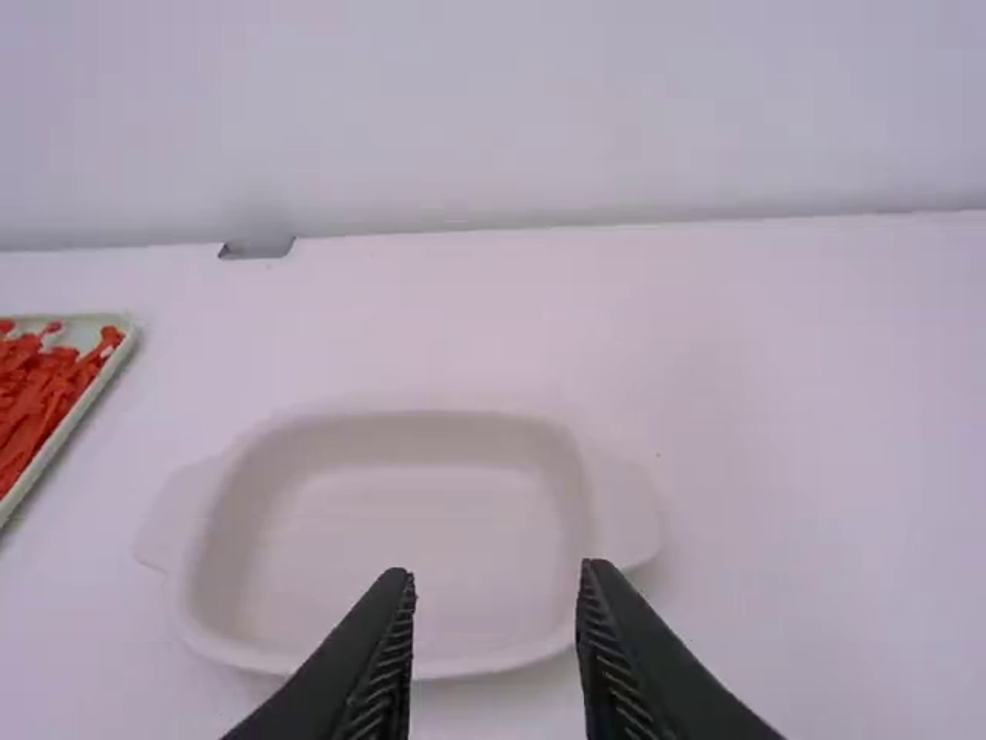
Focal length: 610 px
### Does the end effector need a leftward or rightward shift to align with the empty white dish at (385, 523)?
left

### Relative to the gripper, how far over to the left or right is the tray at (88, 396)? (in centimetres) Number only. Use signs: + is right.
-26.7

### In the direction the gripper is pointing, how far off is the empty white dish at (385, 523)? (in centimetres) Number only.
18.4

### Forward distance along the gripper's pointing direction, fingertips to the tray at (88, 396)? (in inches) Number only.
10.8

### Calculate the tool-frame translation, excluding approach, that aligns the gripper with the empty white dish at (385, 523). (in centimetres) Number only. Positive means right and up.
-5.9, -13.7

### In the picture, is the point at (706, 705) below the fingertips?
yes

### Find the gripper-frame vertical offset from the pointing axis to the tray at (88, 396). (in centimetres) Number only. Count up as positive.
-10.9

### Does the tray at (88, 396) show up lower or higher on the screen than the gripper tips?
higher

